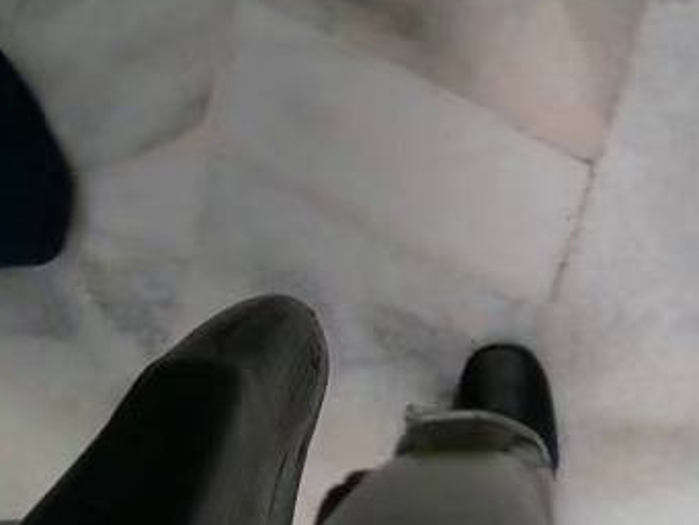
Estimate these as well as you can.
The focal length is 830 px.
depth of the surface at (558, 78)
[1] 60.0cm [2] 105.4cm
Answer: 1
Find the distance between the surface at (558, 72) and the surface at (406, 345).
[1] 10.7cm [2] 23.3cm
Answer: 2
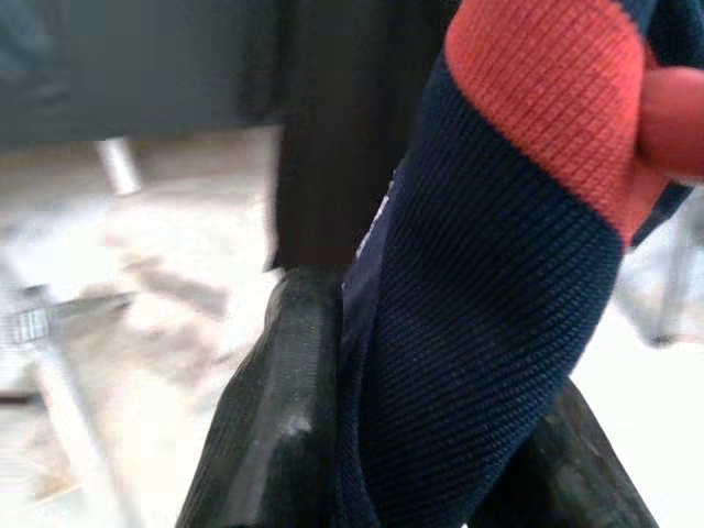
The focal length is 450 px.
depth of the navy cloth located at (484, 297)
[1] 23.0cm [2] 5.5cm [3] 11.3cm
Answer: 2
Find the distance between the navy cloth located at (484, 297) and the surface at (689, 310).
[1] 228.5cm [2] 119.6cm [3] 62.6cm [4] 32.8cm
Answer: 2
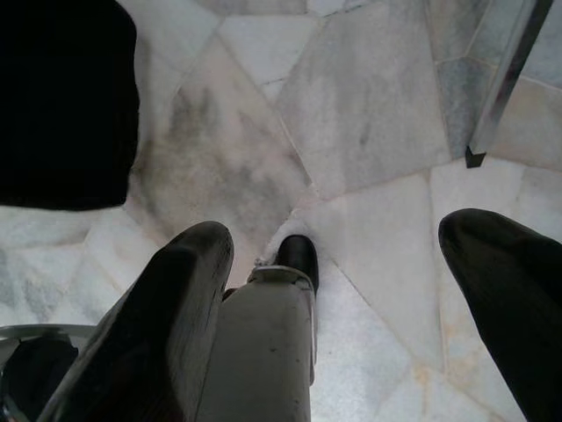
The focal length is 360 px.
depth of the floor located at (369, 105)
[1] 122.4cm [2] 60.8cm
Answer: 2
Find the distance between the floor located at (369, 105) and the surface at (548, 350).
[1] 58.7cm [2] 36.3cm [3] 95.1cm [4] 153.9cm
Answer: 1
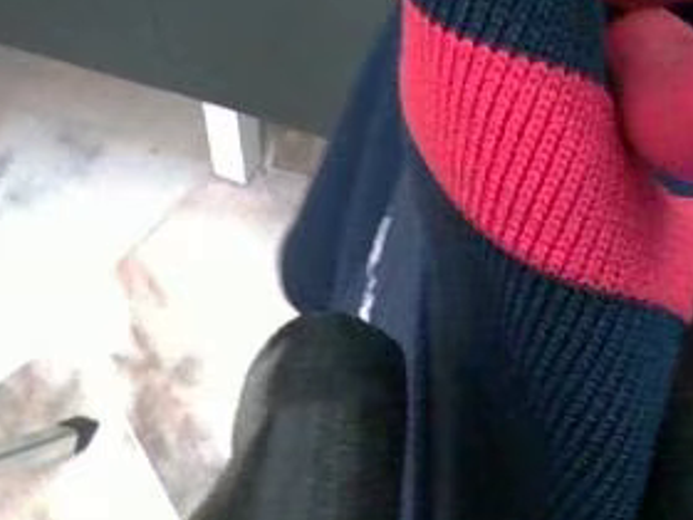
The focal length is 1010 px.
depth of the surface at (464, 179)
[1] 26.4cm [2] 52.7cm [3] 6.6cm [4] 13.3cm
Answer: 3
Find the distance between the surface at (691, 427) and the surface at (43, 164).
[1] 103.6cm [2] 59.5cm
Answer: 1
